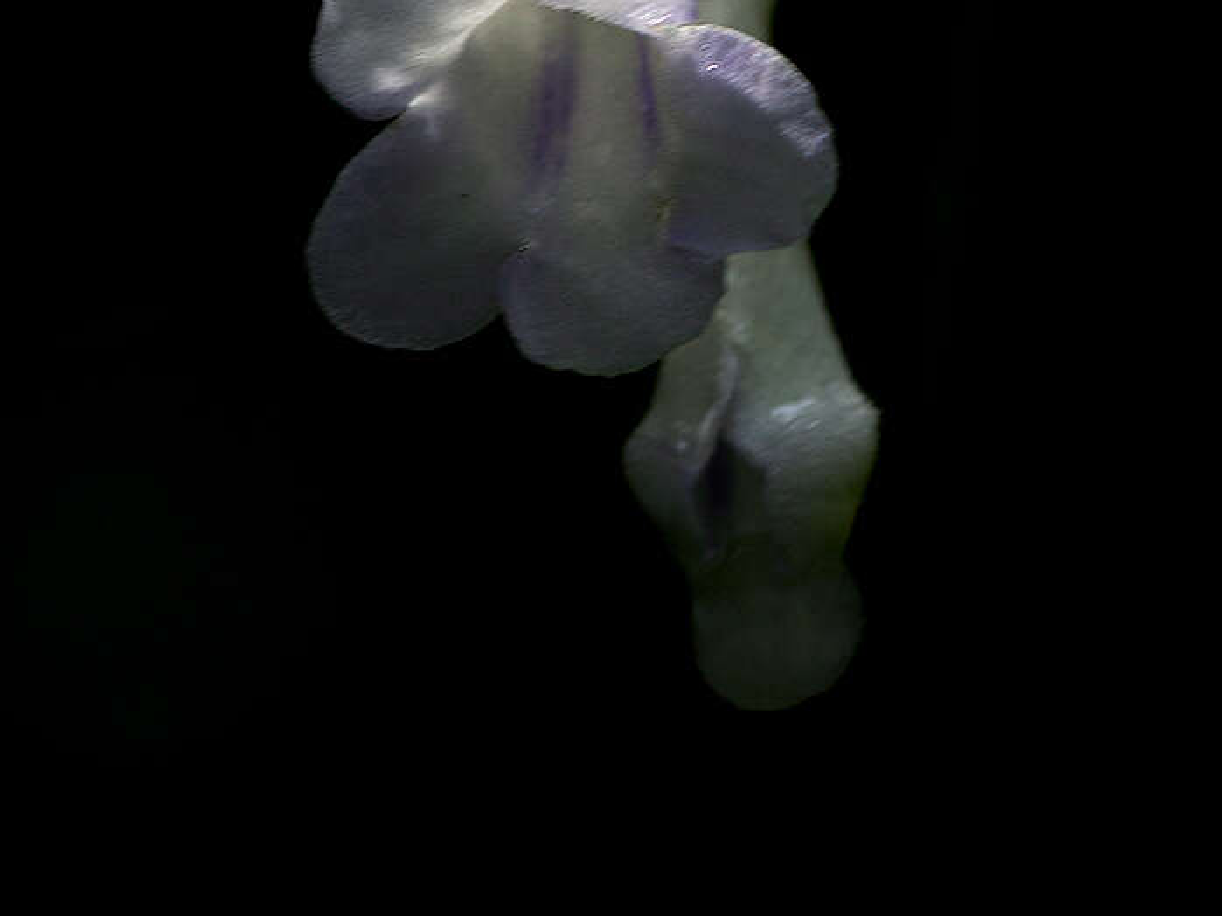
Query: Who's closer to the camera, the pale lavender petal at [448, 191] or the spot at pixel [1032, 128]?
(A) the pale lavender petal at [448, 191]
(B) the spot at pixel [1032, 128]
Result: (A) the pale lavender petal at [448, 191]
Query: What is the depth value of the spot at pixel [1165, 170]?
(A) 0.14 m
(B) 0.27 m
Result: (A) 0.14 m
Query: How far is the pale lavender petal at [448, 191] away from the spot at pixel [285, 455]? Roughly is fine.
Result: 0.04 m
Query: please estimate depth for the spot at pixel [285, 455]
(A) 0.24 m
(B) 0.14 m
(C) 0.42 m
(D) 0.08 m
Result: (B) 0.14 m
